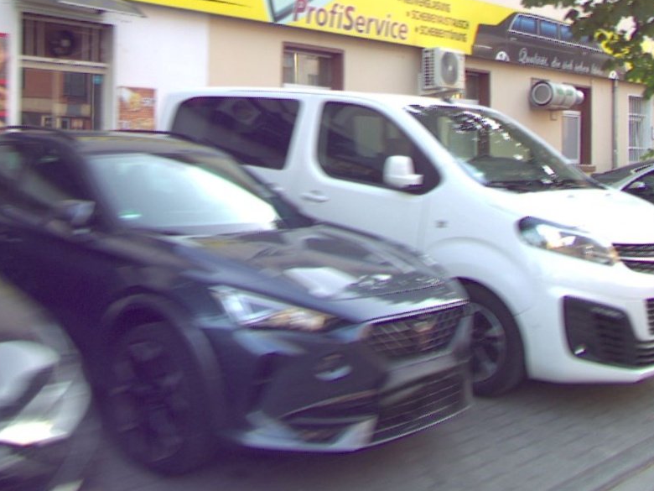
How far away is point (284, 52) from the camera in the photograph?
12.3 metres

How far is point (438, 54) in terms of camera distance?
14.4 metres

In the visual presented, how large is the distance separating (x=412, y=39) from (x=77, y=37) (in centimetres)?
652

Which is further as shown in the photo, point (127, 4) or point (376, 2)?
point (376, 2)

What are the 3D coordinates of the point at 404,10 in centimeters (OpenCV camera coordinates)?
(127, -379, 1403)

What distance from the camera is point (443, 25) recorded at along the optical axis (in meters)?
14.9

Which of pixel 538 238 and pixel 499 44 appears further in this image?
pixel 499 44

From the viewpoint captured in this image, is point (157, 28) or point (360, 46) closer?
point (157, 28)

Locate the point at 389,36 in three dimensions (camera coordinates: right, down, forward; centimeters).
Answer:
(101, -331, 1379)

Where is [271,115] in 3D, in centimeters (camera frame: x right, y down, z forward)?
(-44, -99, 657)

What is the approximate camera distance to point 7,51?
876 cm

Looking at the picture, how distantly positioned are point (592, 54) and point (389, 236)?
617 inches

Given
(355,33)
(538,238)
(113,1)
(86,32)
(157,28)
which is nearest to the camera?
(538,238)

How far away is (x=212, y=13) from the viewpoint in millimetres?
11041

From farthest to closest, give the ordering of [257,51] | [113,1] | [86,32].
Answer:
1. [257,51]
2. [86,32]
3. [113,1]

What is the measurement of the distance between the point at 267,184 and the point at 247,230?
99 centimetres

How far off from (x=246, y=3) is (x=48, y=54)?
3.04m

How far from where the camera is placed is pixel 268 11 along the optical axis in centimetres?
1158

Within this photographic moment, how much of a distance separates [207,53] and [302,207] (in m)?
6.29

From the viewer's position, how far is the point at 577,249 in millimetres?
5161

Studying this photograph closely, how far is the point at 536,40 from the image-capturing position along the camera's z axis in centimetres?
1730

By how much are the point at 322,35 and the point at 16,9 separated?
527 centimetres

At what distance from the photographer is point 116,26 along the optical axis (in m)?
9.88
